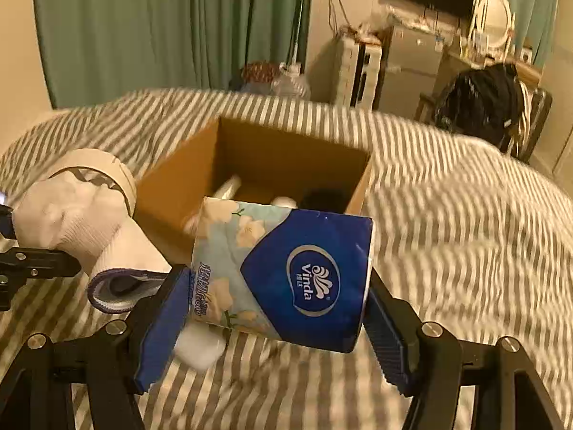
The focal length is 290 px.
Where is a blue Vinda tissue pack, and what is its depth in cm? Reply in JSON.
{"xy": [273, 272], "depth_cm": 10.0}
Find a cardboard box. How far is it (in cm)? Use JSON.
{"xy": [275, 162], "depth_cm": 39.9}
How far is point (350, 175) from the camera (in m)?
0.36
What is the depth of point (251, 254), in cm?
10.4
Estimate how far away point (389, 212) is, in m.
0.37
